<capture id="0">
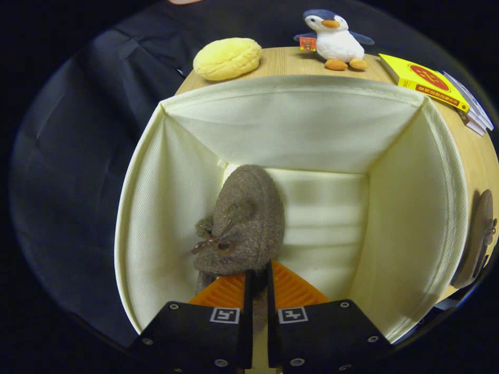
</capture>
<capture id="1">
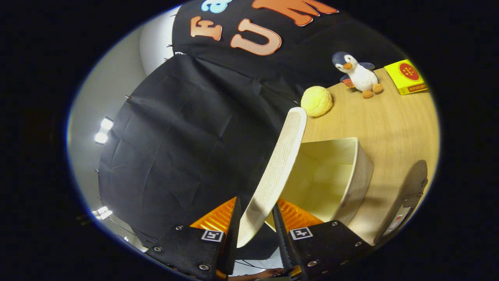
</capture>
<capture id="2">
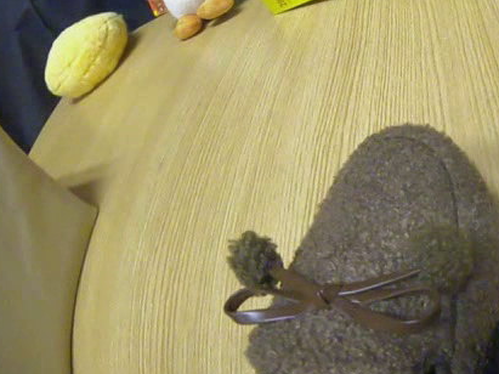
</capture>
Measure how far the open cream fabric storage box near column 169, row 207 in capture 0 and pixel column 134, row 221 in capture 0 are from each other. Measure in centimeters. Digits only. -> 4.1
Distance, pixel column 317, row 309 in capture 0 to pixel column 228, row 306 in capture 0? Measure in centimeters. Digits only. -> 4.7
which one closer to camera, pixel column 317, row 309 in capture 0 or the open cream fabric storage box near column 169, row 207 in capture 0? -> pixel column 317, row 309 in capture 0
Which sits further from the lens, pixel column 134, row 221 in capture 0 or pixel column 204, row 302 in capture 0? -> pixel column 134, row 221 in capture 0
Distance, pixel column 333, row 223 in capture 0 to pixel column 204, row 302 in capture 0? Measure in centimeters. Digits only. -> 18.6
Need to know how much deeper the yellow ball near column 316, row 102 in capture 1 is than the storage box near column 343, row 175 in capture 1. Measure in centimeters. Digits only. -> 17.7
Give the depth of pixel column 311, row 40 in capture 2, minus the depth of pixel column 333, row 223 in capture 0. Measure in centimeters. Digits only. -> 14.8
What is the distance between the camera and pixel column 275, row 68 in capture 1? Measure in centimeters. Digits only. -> 76.4
